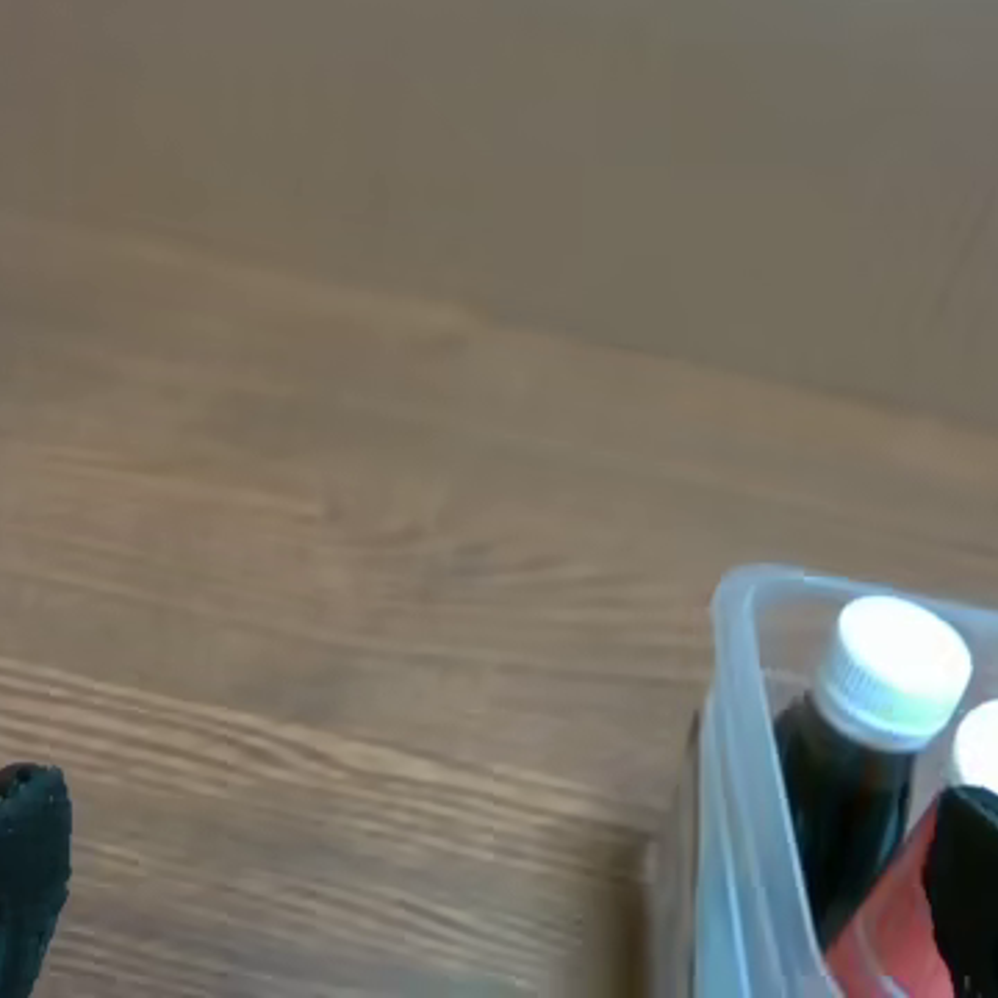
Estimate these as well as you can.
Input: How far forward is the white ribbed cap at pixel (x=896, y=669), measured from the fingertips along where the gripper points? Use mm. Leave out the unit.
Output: 85
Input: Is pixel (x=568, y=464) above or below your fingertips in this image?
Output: above
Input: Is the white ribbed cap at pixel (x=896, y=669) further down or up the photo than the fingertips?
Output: up
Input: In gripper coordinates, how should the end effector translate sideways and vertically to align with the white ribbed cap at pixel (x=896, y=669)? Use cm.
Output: 9 to the right / 4 down
